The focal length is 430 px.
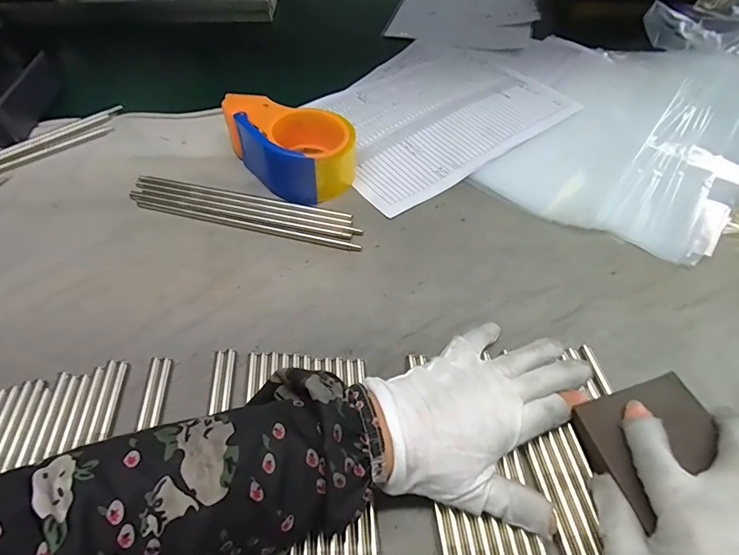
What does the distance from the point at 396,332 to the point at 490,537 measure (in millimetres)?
148

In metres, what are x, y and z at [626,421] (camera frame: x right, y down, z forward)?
(0.154, 0.086, 0.257)

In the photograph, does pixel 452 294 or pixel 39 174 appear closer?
pixel 452 294

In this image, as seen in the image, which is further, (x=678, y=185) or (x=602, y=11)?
(x=602, y=11)

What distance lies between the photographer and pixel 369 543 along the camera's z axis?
0.820 ft

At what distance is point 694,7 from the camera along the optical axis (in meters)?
0.67

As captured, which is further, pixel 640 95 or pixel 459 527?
pixel 640 95

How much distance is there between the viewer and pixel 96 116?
0.51m

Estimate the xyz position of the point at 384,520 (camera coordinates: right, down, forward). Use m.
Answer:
(0.009, 0.148, 0.261)

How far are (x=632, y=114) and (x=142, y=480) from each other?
1.918 ft

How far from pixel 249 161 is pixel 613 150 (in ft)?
1.28

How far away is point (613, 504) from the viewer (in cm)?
24.0

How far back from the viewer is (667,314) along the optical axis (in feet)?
1.14

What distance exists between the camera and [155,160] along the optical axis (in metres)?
0.47

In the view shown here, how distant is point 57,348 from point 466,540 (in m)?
0.33

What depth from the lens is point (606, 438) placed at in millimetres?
261

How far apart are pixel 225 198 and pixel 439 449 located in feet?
1.04

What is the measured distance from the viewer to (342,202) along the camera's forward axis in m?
0.43

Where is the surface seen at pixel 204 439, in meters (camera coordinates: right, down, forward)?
(-0.081, 0.080, 0.213)

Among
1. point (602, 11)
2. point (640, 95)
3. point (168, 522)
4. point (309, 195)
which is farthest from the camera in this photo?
point (602, 11)

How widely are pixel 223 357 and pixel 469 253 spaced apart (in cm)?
22.5

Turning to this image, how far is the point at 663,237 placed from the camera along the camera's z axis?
0.39 metres

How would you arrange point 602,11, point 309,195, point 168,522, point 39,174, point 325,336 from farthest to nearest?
point 602,11 → point 39,174 → point 309,195 → point 325,336 → point 168,522
